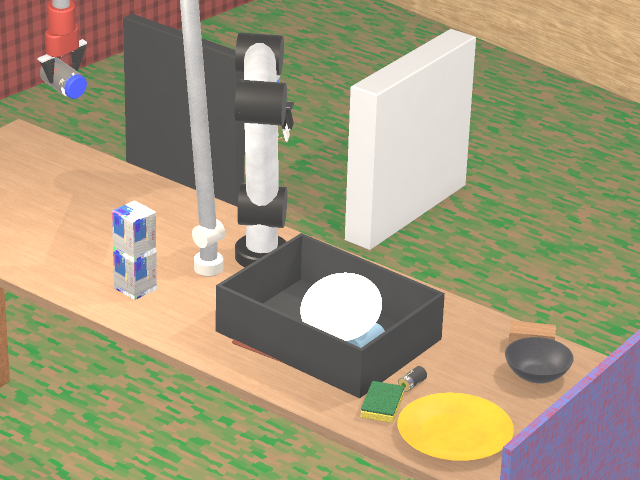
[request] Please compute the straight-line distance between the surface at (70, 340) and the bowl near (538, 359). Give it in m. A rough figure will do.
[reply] 1.9 meters
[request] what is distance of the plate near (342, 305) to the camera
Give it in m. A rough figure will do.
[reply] 4.5 meters
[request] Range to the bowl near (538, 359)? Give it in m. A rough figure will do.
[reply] 4.5 meters
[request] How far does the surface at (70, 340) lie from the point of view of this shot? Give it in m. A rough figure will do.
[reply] 5.9 meters
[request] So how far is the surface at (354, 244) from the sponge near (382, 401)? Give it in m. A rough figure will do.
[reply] 2.2 meters
